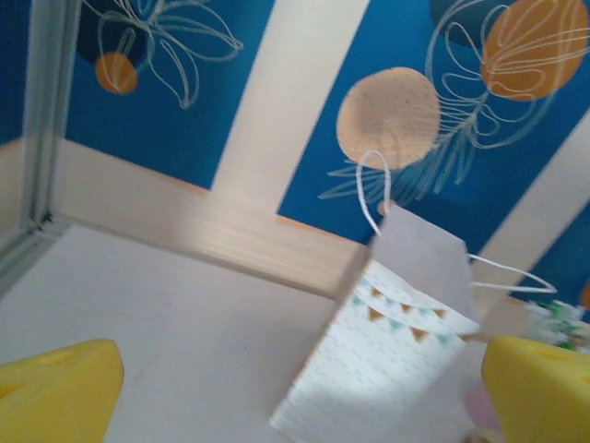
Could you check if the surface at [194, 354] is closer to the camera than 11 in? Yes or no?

No.

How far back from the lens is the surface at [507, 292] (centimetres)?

77.9 cm.

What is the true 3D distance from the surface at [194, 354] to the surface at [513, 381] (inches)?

18.7 in.

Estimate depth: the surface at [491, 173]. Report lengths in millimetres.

648 mm.

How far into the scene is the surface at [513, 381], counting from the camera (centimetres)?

8.2 cm.

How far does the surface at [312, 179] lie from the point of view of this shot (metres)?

0.640 m.

